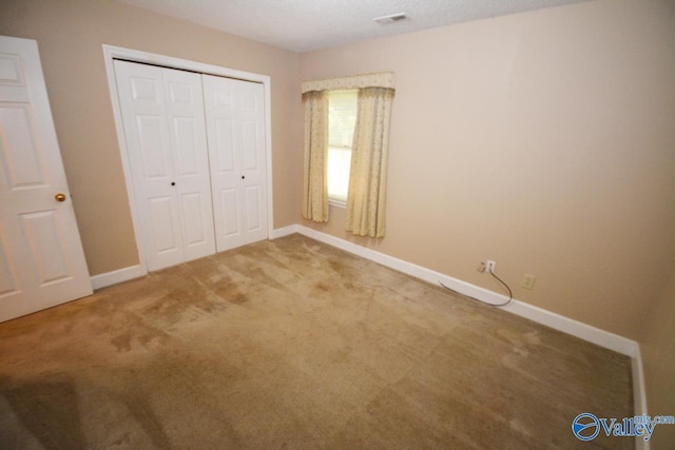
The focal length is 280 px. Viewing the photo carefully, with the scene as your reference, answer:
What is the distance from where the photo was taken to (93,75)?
7.79 ft

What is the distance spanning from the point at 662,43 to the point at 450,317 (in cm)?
231

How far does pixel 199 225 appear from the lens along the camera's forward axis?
11.0ft

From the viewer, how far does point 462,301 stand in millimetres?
2748

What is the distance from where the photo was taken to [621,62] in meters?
1.89

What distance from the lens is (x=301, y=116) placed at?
12.9ft

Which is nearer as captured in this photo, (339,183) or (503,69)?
(503,69)

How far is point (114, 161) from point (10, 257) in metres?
1.04

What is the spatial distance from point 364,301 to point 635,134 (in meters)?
2.34

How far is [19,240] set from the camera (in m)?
2.16

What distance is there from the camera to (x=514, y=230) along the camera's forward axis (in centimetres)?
250

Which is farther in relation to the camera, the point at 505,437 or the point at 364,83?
the point at 364,83

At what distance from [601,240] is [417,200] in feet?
4.92

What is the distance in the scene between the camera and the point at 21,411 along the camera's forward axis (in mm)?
1516

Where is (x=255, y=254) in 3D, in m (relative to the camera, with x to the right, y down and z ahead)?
(-1.03, 0.37, 3.58)

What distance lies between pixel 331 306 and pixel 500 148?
79.8 inches

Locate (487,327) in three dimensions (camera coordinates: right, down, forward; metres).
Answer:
(1.26, 0.86, 2.39)

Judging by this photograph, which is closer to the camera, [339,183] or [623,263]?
[623,263]

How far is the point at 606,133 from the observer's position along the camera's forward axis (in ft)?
6.57

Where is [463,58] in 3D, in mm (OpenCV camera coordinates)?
(1112, -1471, 2508)

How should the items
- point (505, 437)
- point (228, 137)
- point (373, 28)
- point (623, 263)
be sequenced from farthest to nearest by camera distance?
point (228, 137)
point (373, 28)
point (623, 263)
point (505, 437)

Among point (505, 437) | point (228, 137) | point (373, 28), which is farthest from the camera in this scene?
point (228, 137)

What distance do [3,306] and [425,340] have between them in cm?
322
